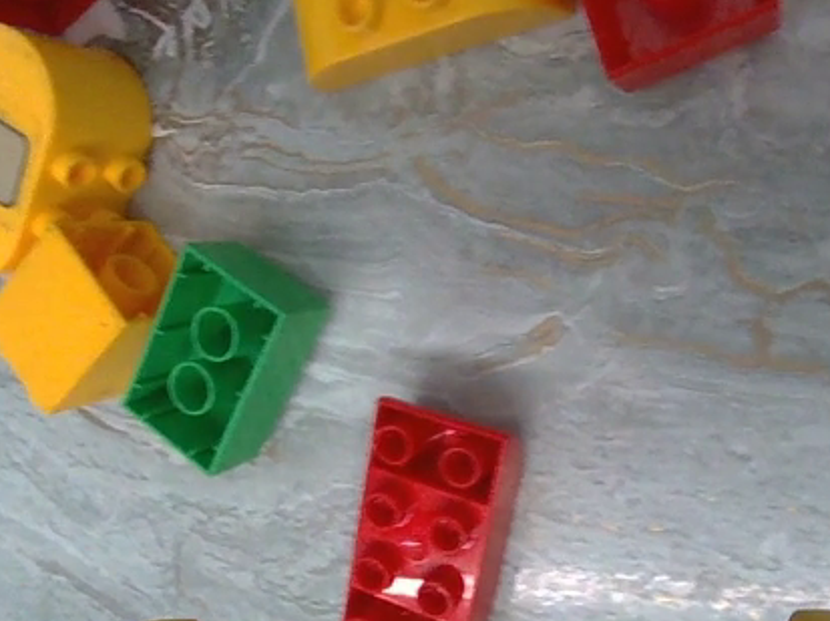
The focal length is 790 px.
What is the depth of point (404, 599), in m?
0.184
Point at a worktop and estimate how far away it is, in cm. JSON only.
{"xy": [808, 378], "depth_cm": 16.0}
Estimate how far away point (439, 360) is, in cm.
18.9
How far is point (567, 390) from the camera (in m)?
0.179
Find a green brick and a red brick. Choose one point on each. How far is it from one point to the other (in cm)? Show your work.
Green brick: at (222, 354), depth ≈ 18.5 cm
Red brick: at (431, 539), depth ≈ 17.5 cm
Gap in the image plane ≈ 6.5 cm
Depth gap = 18.5 − 17.5 = 1.0 cm
Straight-line distance = √(gap in the image plane² + depth gap²) = √(6.5² + 1.0²) = 6.6 cm
